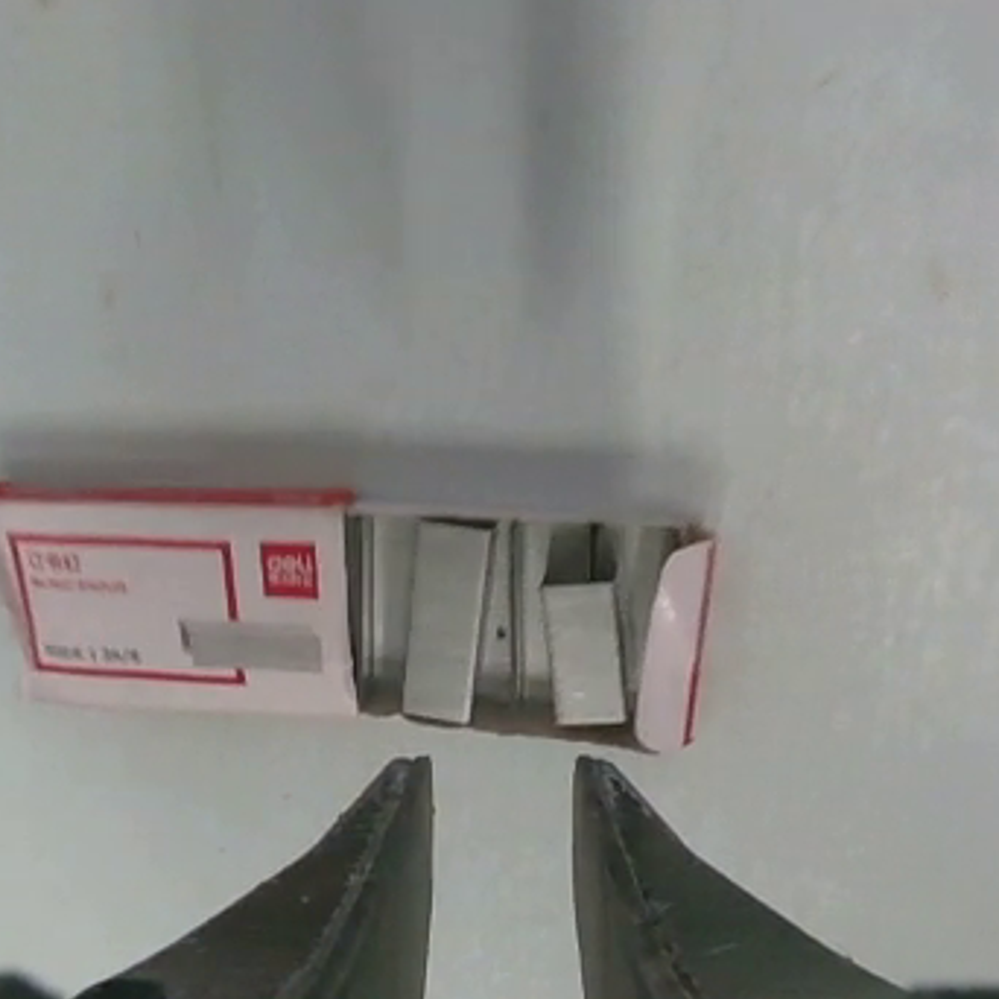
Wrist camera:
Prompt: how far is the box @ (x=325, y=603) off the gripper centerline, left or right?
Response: 2.9 centimeters left

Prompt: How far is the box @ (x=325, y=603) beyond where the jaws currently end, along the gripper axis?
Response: approx. 4.4 centimeters

